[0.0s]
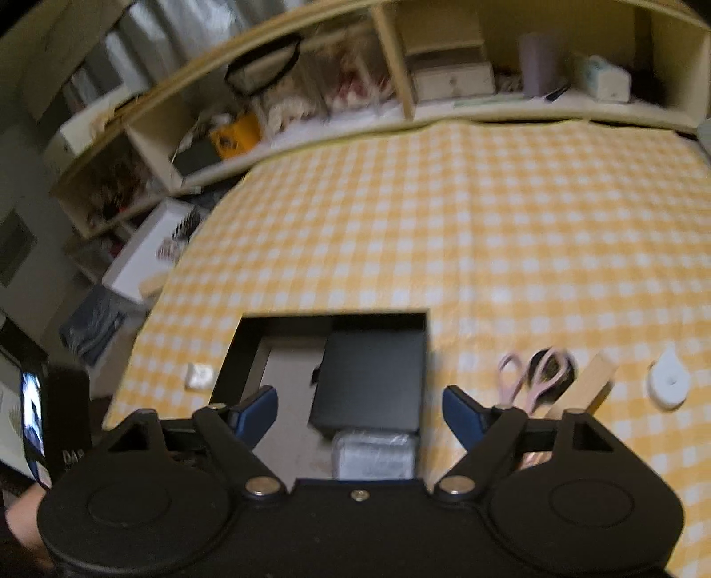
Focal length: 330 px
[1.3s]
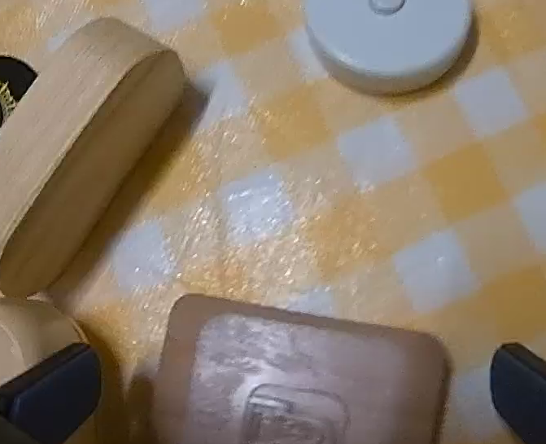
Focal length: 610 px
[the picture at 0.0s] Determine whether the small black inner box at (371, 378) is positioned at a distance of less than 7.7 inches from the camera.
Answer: no
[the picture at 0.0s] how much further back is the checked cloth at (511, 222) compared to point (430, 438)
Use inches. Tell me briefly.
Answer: Just about 4.4 inches.
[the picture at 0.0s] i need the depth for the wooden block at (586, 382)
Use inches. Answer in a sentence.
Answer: That's 9.1 inches.
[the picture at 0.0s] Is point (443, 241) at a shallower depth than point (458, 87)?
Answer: yes
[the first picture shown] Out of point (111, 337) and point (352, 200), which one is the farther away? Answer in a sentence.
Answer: Point (111, 337) is further away.
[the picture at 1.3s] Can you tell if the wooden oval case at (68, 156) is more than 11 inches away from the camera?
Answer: no
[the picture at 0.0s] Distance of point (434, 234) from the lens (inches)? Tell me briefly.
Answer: Roughly 16.4 inches.
